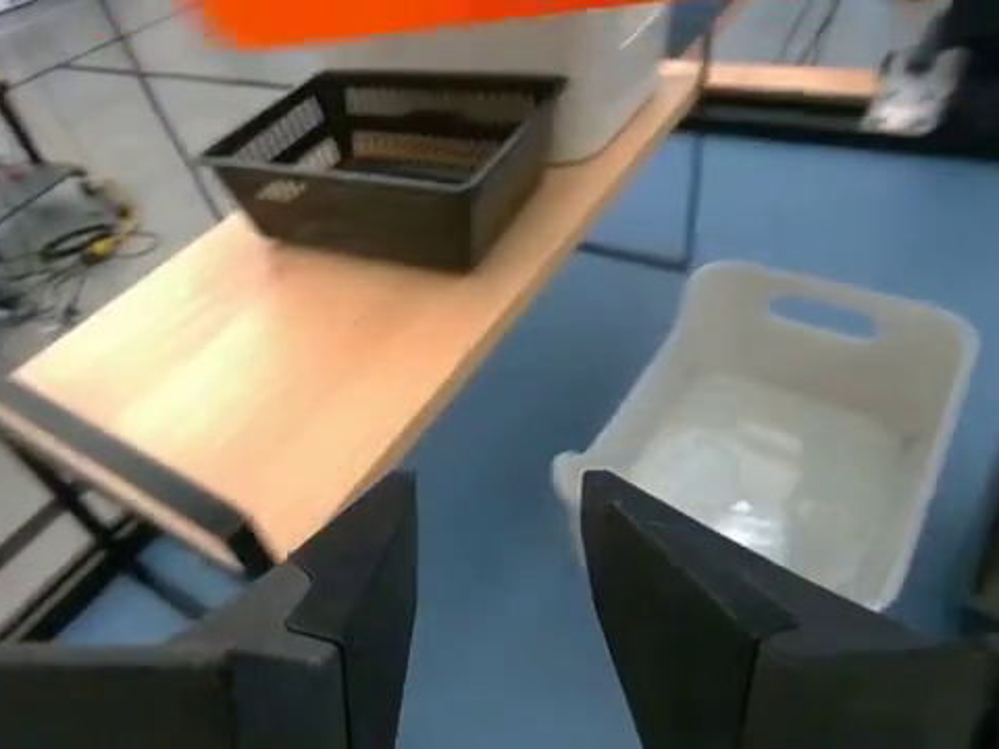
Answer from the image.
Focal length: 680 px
**Is the black basket at (386,155) to the gripper's left or to its right? Return JSON.**
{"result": "left"}

**From the hand camera, give the black basket at (386,155)'s vertical offset from the gripper centerline. [cm] Return JSON. Count down as positive.**
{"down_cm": -4.5}

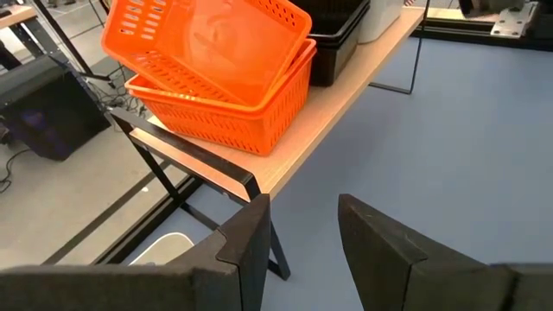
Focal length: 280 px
**Is the orange basket at (230,109) to the gripper's left or to its right? Return JSON.**
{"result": "left"}

**From the hand camera, give the orange basket at (230,109)'s vertical offset from the gripper centerline. [cm] Return JSON. Use signs: + is down.**
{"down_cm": -1.8}

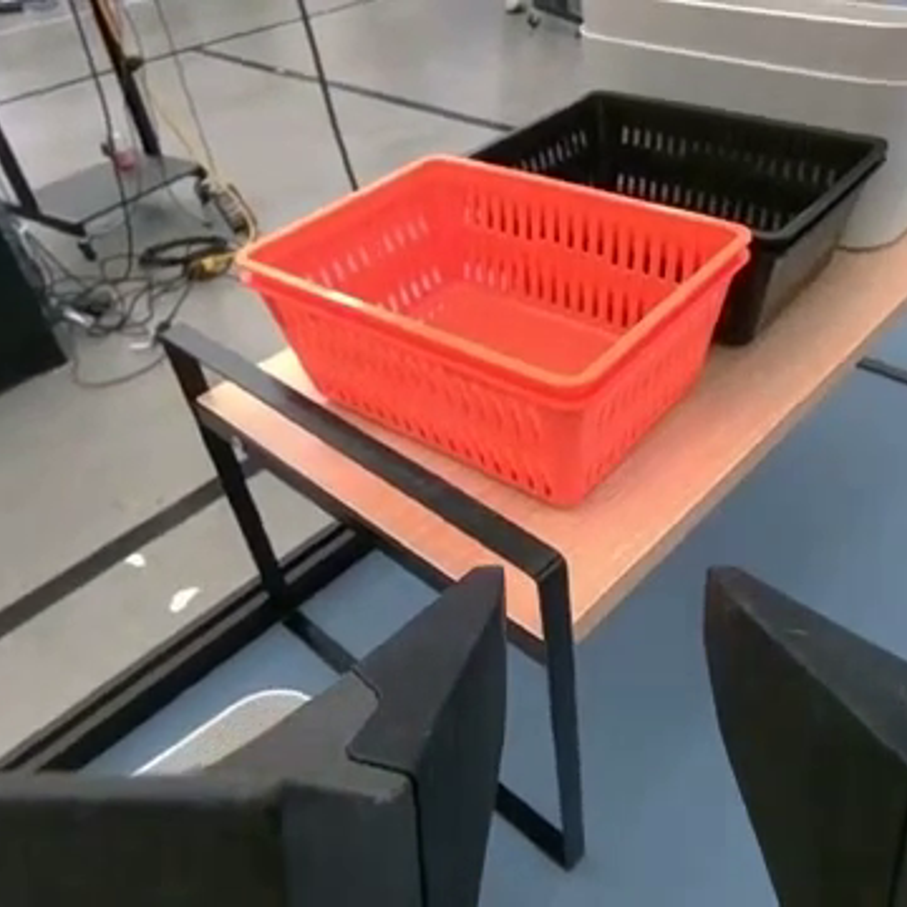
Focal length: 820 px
**Is the black basket at (689,175) to the gripper's left or to its right? Return JSON.**
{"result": "right"}

**From the hand camera, give the black basket at (689,175)'s vertical offset from the gripper centerline. [cm] Return JSON. Positive means down.**
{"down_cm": -5.1}

